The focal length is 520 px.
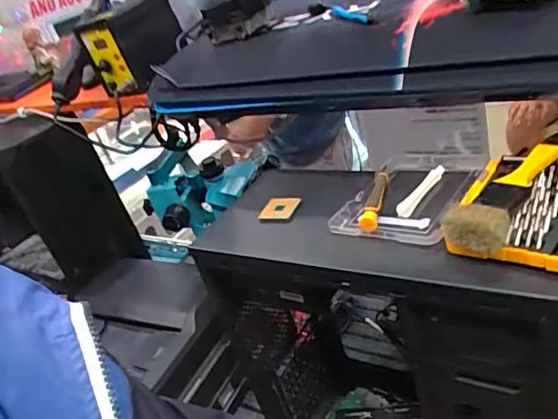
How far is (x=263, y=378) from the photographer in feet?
2.66

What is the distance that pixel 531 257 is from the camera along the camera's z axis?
403 mm

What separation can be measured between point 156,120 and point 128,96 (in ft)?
0.39

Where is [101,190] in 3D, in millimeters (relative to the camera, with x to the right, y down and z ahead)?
(-405, -43, 1190)

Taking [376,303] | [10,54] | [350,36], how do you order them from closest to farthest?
[350,36]
[376,303]
[10,54]

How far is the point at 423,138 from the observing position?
965 mm

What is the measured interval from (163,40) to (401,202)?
2.686ft

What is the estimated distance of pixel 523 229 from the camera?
1.408 ft

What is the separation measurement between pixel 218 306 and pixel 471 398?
1.419 feet

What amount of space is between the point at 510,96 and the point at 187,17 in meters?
0.73

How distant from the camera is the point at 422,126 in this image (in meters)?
0.93

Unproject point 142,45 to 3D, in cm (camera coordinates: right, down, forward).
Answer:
(-31.1, -37.3, 118.3)

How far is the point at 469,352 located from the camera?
0.47 meters

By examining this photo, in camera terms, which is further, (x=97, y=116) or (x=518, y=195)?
(x=97, y=116)

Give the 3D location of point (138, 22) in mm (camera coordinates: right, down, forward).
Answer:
(-320, -426, 1185)

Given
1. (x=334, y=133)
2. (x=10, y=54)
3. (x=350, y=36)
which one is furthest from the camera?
(x=10, y=54)

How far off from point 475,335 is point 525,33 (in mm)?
315

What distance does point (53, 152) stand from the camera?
1.09 m

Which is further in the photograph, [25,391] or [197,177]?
[197,177]

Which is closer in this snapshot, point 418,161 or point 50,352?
point 50,352

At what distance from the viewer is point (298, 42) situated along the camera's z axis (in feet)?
2.38

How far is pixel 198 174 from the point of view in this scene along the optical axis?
3.781ft

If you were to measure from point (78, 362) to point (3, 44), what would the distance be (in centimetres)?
201.8
